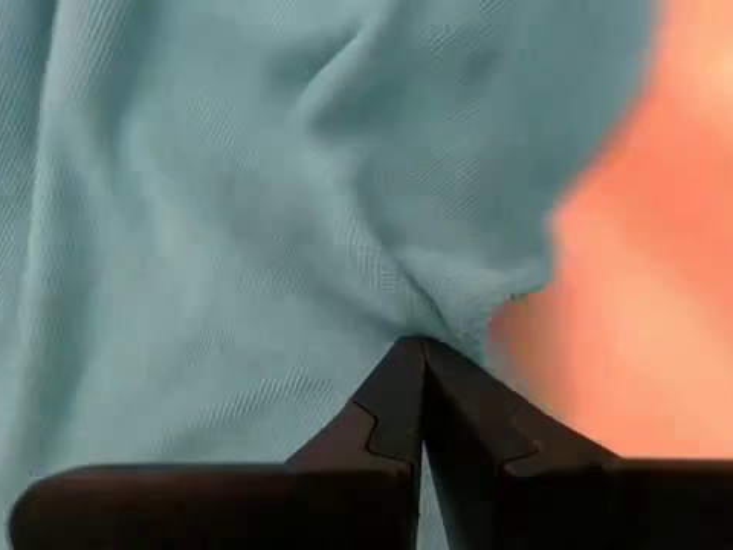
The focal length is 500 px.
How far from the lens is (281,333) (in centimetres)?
12.6

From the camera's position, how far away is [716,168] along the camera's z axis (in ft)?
0.373

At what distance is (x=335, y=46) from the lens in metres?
0.124

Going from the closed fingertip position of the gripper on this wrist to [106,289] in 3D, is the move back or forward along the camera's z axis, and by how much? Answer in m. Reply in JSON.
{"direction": "forward", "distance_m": 0.028}

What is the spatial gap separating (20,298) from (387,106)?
113 millimetres

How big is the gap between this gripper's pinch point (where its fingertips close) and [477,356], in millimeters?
11

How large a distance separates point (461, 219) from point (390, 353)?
0.135 ft

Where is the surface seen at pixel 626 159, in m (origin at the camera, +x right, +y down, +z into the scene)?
(0.064, -0.028, 0.119)

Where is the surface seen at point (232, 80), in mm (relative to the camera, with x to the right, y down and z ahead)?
(-35, -51, 131)

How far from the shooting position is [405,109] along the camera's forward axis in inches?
4.76

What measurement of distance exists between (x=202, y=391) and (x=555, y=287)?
3.65 inches

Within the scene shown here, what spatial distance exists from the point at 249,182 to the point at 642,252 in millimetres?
98

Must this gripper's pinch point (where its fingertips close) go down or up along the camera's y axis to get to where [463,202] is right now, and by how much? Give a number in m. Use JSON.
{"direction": "up", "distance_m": 0.036}

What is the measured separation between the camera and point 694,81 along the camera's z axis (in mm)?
116

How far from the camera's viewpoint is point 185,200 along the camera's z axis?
0.433 feet

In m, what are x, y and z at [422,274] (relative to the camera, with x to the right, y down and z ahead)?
(0.013, 0.000, 0.113)

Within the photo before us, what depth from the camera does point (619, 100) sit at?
0.117 metres

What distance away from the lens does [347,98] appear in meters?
0.121

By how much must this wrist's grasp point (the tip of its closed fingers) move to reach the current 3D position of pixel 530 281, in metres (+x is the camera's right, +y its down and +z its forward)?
(0.024, -0.017, 0.006)

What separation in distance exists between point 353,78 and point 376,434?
0.287ft

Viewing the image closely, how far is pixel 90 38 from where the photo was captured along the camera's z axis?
0.129 meters
